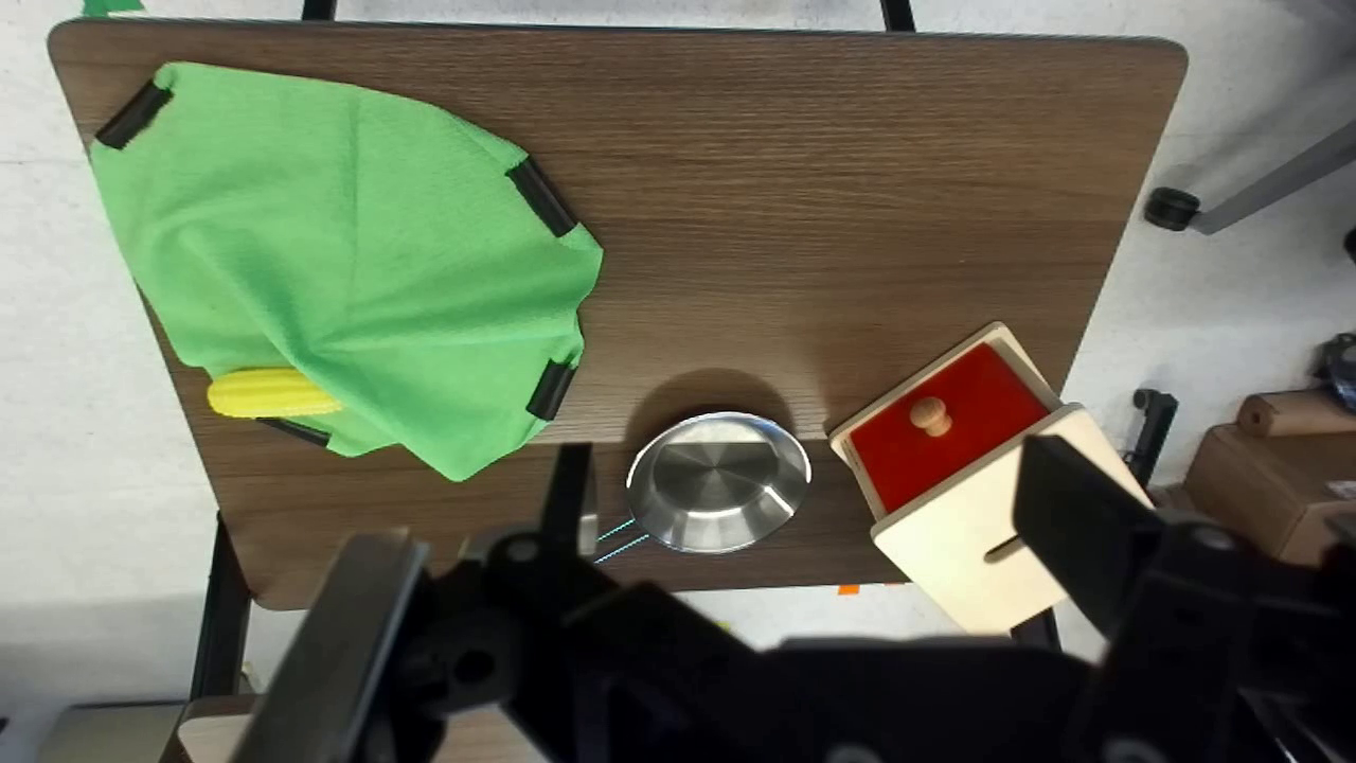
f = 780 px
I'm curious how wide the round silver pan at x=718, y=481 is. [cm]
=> Probably around 13.6 centimetres.
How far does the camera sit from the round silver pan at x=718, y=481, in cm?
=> Roughly 59.7 centimetres from the viewpoint.
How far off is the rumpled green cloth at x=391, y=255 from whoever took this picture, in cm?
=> I'd say 46.1 centimetres.
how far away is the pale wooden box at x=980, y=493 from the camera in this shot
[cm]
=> Close to 45.9 centimetres.
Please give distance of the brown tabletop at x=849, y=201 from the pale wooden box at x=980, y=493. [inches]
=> Close to 7.5 inches.
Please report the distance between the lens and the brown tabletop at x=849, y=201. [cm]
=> The brown tabletop at x=849, y=201 sits about 46.9 centimetres away.
